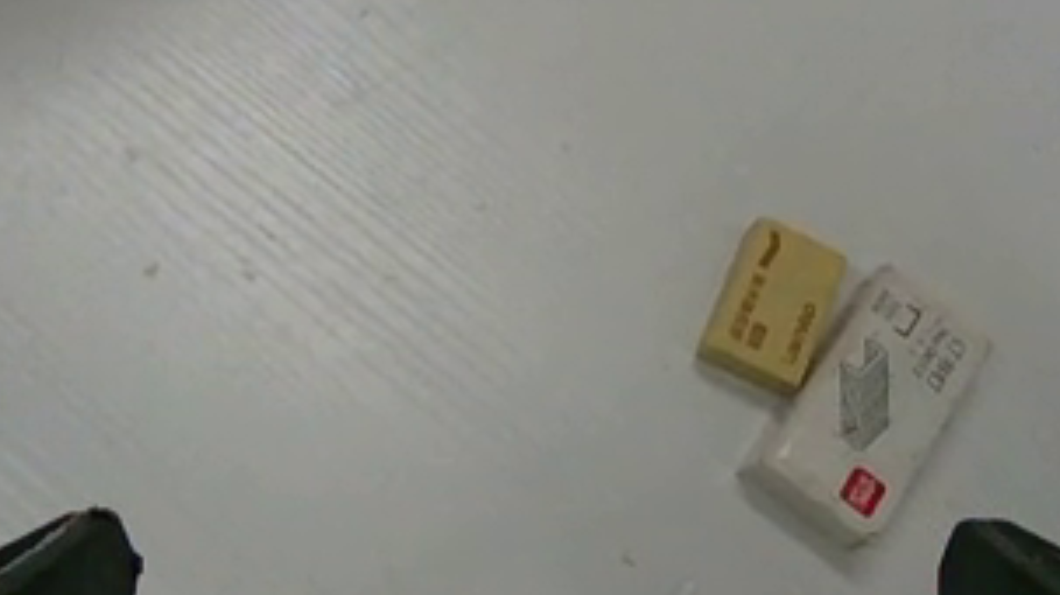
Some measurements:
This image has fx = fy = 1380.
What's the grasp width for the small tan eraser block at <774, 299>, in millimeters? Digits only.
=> 22
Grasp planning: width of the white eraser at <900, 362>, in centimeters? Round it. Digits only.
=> 3
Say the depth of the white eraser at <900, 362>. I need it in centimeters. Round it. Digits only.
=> 29
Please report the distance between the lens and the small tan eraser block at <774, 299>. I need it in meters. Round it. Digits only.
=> 0.29
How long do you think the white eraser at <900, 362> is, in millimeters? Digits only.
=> 55
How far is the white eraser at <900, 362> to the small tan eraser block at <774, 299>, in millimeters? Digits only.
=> 30
